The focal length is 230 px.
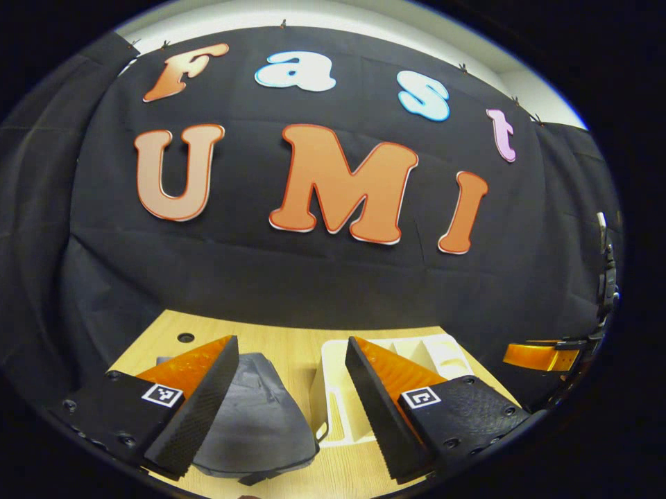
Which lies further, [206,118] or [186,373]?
[206,118]

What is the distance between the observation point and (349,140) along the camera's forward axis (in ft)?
1.745

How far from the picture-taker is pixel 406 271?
2.351ft

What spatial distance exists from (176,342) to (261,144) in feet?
2.338

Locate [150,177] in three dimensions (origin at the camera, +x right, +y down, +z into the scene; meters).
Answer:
(-0.539, -0.262, 0.470)

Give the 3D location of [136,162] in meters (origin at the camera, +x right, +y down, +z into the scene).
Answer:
(-0.603, -0.332, 0.445)

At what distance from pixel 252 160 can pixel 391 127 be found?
40.6cm

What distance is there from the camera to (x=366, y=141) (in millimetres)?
538

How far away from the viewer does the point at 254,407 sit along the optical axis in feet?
1.123

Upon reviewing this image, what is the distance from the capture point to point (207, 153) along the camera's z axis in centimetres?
48.4

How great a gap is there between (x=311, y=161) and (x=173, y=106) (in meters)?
0.505

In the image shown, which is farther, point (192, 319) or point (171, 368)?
point (192, 319)

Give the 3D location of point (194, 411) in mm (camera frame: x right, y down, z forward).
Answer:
(-55, 81, 57)

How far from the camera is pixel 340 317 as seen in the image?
74.8 centimetres

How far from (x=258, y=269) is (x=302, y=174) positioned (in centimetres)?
33.5

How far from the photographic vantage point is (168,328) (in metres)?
0.554

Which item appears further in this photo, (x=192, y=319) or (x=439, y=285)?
(x=439, y=285)

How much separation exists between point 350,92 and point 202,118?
0.437 m

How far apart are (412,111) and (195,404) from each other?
0.785 meters

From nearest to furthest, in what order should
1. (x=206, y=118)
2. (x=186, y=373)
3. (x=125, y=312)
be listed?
1. (x=186, y=373)
2. (x=206, y=118)
3. (x=125, y=312)

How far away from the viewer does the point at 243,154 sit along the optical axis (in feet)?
1.655

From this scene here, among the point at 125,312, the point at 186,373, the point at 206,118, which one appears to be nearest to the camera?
the point at 186,373

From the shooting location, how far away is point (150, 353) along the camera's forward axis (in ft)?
1.331
